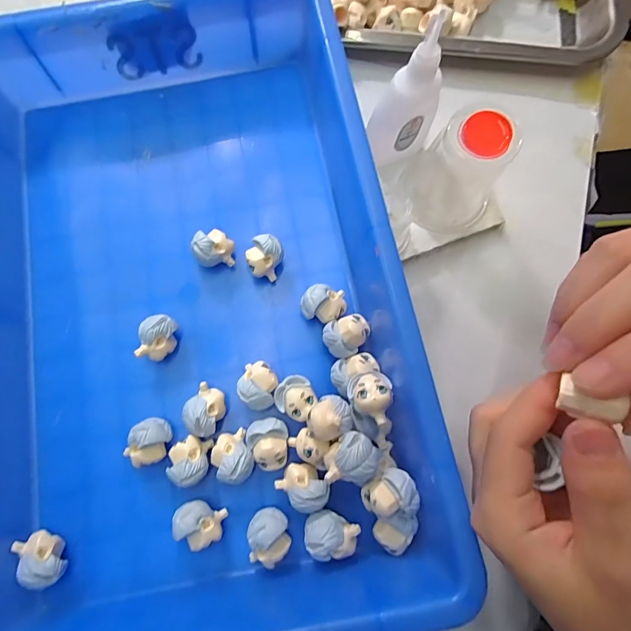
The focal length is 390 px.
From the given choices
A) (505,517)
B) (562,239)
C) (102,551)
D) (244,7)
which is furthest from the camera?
(562,239)

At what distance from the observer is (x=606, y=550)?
0.145 m

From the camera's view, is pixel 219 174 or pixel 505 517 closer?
pixel 505 517

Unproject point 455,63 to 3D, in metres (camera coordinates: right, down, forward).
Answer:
(0.105, -0.195, 0.308)

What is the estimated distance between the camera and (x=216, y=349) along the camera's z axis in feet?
0.816

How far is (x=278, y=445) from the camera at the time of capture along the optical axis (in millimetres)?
217

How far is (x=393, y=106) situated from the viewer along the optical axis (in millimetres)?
234

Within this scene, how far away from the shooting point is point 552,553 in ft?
0.519

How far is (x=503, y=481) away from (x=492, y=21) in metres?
0.348

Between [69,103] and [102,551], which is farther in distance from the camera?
[69,103]

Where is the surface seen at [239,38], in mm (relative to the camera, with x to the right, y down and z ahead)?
(-56, -198, 269)

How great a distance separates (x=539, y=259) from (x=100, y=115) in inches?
13.20

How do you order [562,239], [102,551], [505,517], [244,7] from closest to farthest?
[505,517] → [102,551] → [244,7] → [562,239]

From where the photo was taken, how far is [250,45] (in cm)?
27.6

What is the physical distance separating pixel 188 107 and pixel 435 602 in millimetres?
336

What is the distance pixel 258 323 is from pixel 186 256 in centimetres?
6.9

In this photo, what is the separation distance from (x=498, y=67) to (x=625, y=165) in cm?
30.4

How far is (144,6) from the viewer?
0.759ft

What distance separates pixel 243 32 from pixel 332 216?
14.4 cm

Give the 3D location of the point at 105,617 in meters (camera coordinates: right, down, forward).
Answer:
(-0.111, 0.158, 0.192)

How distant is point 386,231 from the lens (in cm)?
21.0

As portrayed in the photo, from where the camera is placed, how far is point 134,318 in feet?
0.808

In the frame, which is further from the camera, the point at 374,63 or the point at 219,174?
the point at 374,63
